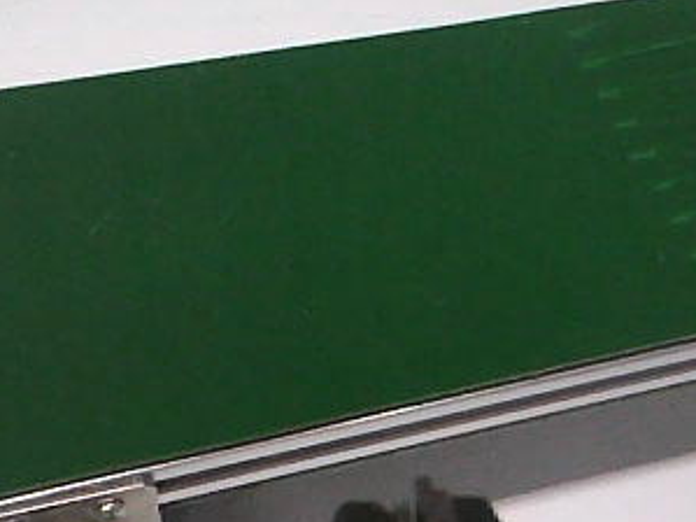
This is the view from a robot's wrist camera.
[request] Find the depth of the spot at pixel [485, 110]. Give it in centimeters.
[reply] 38
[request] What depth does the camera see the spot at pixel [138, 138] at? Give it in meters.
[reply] 0.37
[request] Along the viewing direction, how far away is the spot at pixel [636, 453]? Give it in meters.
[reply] 0.38
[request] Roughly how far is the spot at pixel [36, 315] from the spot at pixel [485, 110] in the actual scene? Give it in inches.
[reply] 6
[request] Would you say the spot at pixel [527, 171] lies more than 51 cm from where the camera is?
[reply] no
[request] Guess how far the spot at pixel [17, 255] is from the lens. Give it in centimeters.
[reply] 34
